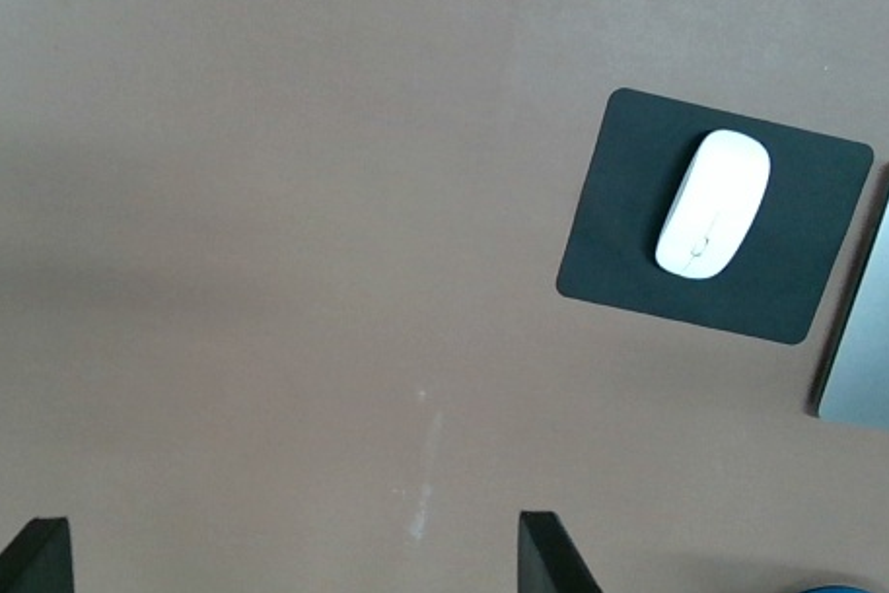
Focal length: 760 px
In the real world, how wide is the mouse?
(A) 23.4 cm
(B) 5.9 cm
(C) 14.8 cm
(D) 9.4 cm
-> B
wondering how long the mouse is
(A) 5.2 cm
(B) 11.0 cm
(C) 7.5 cm
-> B
How far from the camera would you say the mouse is?
(A) 53.8 cm
(B) 11.3 cm
(C) 117.4 cm
(D) 24.7 cm
-> A
